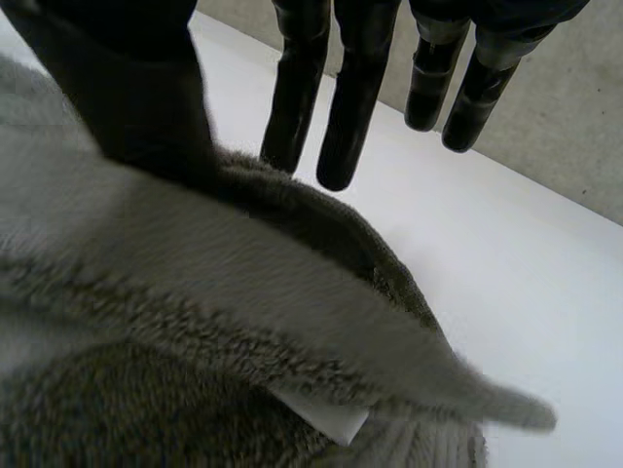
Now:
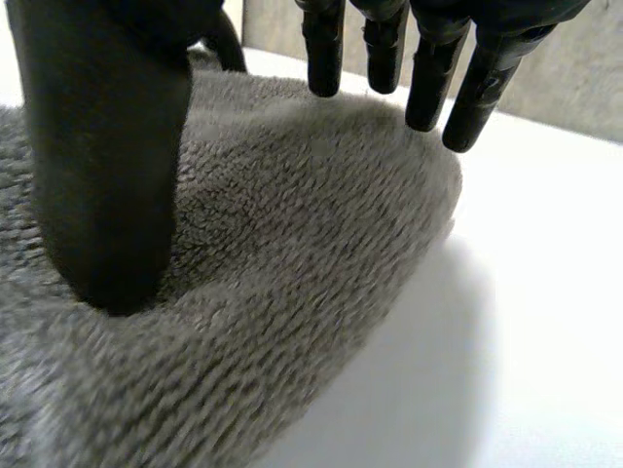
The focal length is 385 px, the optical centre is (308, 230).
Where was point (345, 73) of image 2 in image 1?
[230, 30]
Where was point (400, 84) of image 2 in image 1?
[280, 50]
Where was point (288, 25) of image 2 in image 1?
out of view
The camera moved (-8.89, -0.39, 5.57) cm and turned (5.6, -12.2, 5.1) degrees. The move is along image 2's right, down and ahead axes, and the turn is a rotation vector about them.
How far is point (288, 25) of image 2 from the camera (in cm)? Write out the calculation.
Same point in image 1: out of view, so can't triangulate
Depth ≈ 80.3 cm
